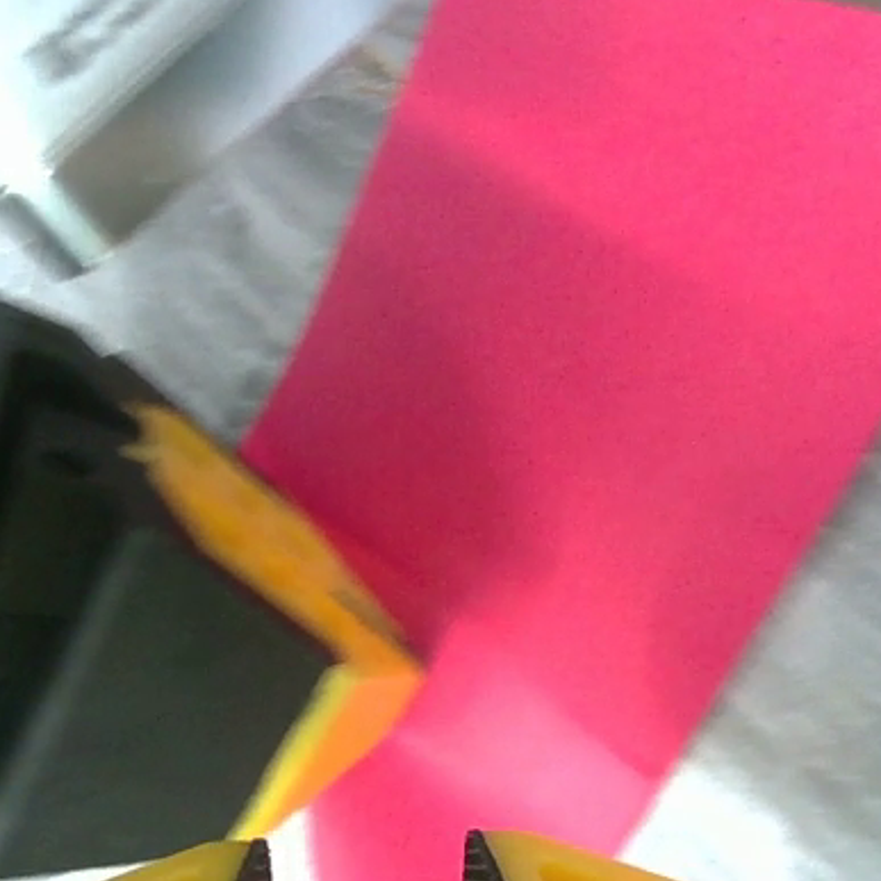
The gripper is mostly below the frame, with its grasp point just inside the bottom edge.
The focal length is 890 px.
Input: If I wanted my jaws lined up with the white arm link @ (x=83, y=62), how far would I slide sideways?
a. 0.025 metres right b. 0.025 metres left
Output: b. 0.025 metres left
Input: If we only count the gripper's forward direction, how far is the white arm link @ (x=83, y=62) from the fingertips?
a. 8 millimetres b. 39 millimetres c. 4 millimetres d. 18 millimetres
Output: d. 18 millimetres
